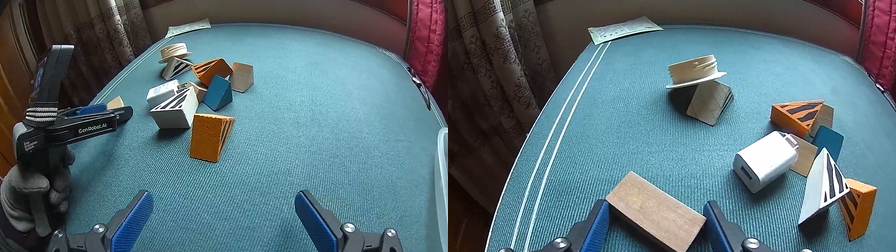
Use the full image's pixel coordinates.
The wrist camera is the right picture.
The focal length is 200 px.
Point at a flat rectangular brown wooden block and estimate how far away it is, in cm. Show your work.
Location: (655, 213)
Edges: (641, 232), (666, 193)
Span in the image = √((666 − 641)² + (232 − 193)²) = 46 px
True span ≈ 2.8 cm
Depth = focal length × true span / span in the image = 200 × 2.8 / 46 = 12.2 cm
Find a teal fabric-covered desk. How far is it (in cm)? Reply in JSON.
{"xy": [622, 133], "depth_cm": 17.7}
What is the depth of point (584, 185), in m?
0.144
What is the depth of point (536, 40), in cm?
43.4
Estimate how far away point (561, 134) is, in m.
0.182
